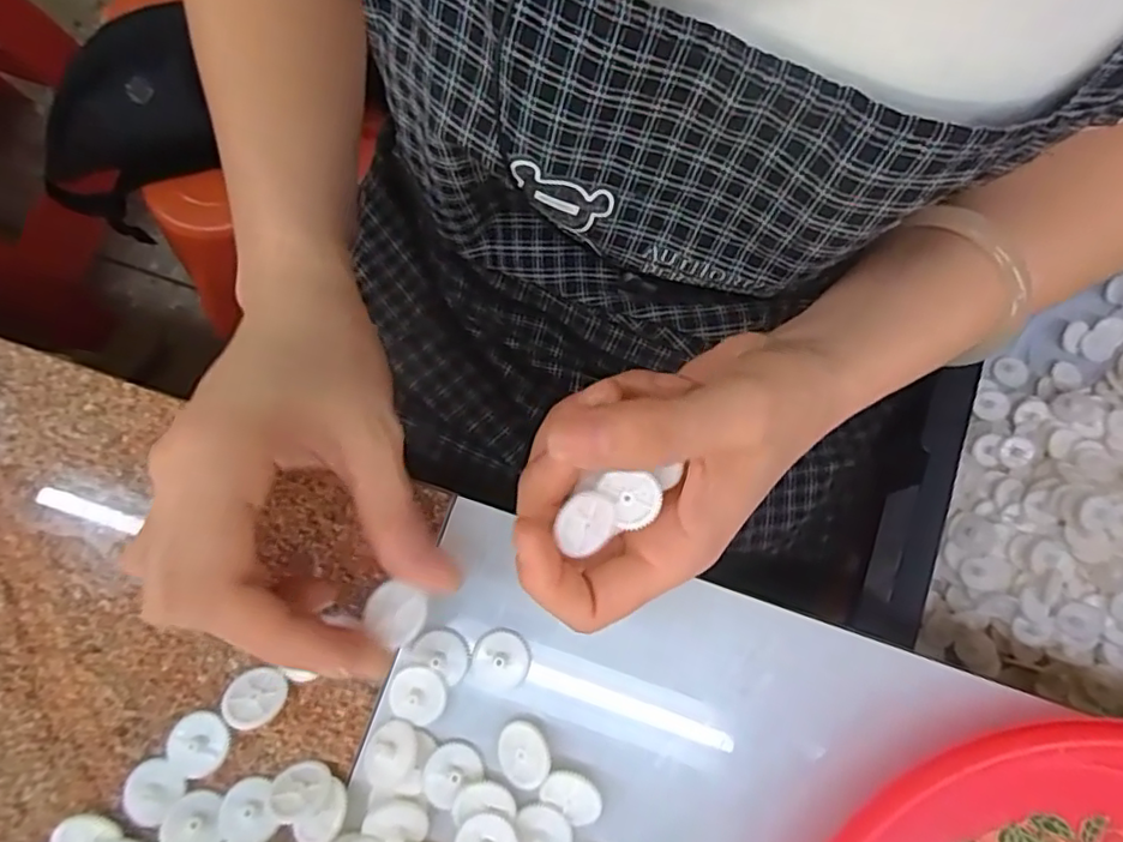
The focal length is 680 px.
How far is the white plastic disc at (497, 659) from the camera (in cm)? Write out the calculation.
Endpoints: (501, 628), (501, 690)
Physical size ~ 2.3 cm
Size in pixels = 690 - 628 = 62 px
Distance = focal length * physical size / size in pixels = 680 * 2.3 / 62 = 25.2 cm
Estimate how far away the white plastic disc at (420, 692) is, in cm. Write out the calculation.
Endpoints: (385, 695), (447, 695)
Physical size ~ 2.3 cm
Size in pixels = 447 - 385 = 62 px
Distance = focal length * physical size / size in pixels = 680 * 2.3 / 62 = 25.2 cm
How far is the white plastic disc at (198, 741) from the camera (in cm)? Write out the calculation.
Endpoints: (198, 711), (197, 779)
Physical size ~ 2.5 cm
Size in pixels = sqrt((198 - 197)**2 + (779 - 711)**2) = 68 px
Distance = focal length * physical size / size in pixels = 680 * 2.5 / 68 = 25.0 cm
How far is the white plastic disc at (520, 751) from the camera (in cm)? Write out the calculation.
Endpoints: (523, 720), (523, 791)
Physical size ~ 2.5 cm
Size in pixels = 791 - 720 = 71 px
Distance = focal length * physical size / size in pixels = 680 * 2.5 / 71 = 23.9 cm
